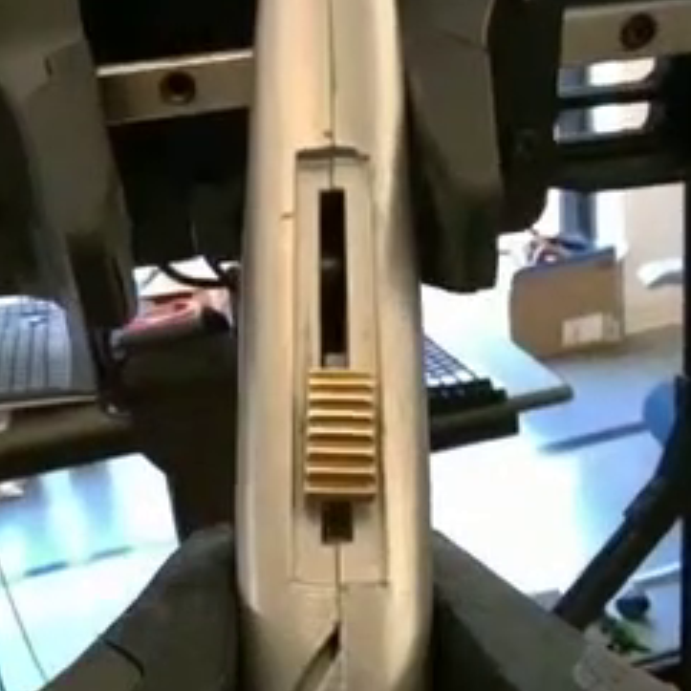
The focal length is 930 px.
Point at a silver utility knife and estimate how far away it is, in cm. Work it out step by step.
Position in the image: (334, 508)
Edge pixels: (242, 404), (422, 404)
Size in the image = 422 - 242 = 180 px
True size ≈ 1.7 cm
Depth = focal length × true size / size in the image = 930 × 1.7 / 180 = 8.8 cm
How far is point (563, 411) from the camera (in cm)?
290.2
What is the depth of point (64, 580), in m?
2.70
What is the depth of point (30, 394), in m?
1.06
